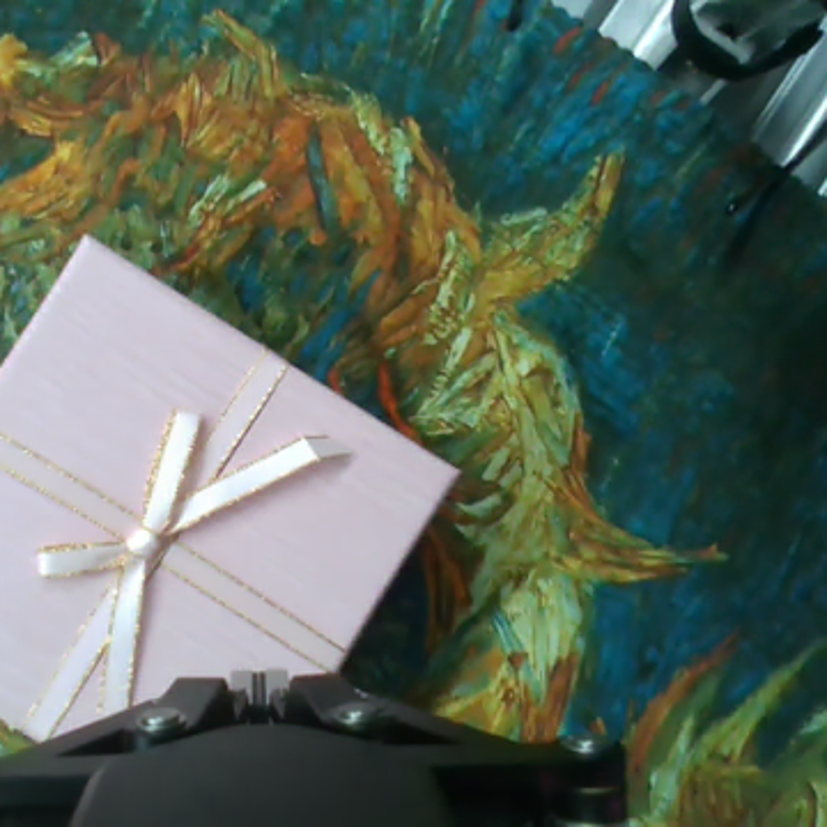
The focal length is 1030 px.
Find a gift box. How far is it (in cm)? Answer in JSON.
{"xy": [171, 508], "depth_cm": 34.1}
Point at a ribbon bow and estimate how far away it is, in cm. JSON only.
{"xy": [136, 552], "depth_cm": 34.1}
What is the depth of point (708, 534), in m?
0.440
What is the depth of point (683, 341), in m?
0.440
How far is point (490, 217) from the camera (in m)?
0.435
